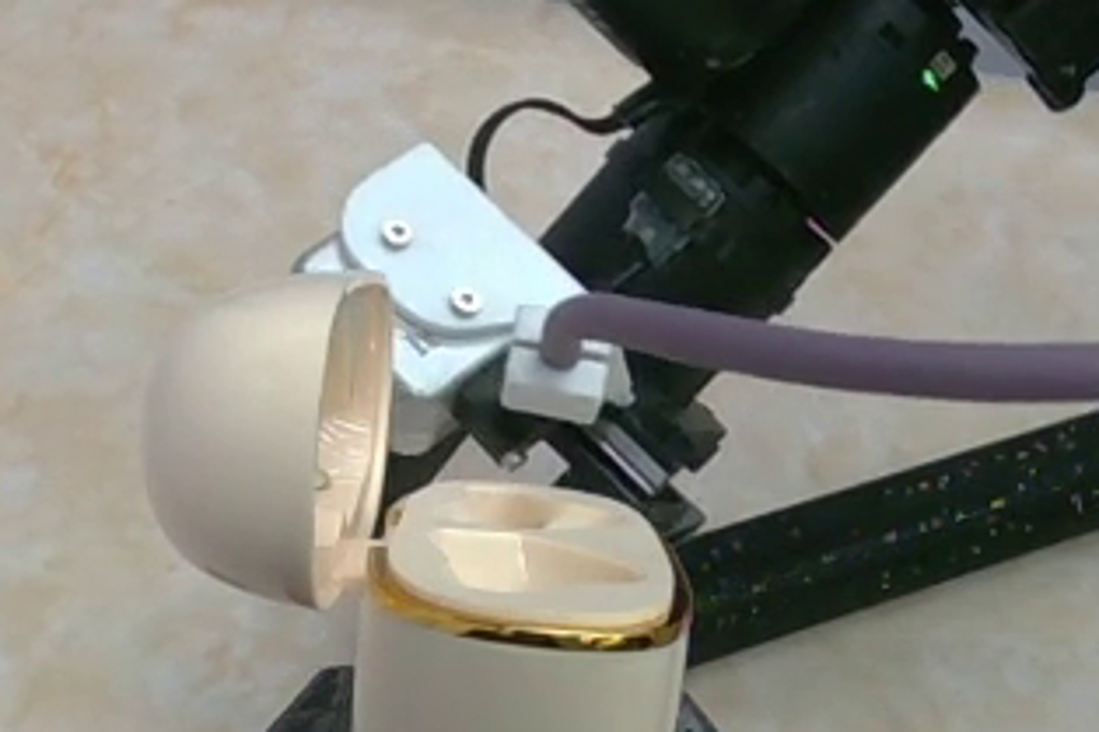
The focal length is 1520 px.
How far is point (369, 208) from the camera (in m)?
0.301
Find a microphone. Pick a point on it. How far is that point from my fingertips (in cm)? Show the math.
Where the fingertips would meet: pixel (497, 722), depth ≈ 14.9 cm
Microphone: pixel (992, 506), depth ≈ 48.8 cm
Ahead = object depth − fingertip depth = 48.8 − 14.9 = 33.9 cm
Right of the fingertips ≈ 16.0 cm
Down from the fingertips ≈ -2.5 cm
Distance = √(ahead² + right² + down²) = √(33.9² + 16.0² + (-2.5)²) = 37.6 cm
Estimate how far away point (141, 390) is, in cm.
56.9
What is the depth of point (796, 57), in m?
0.341
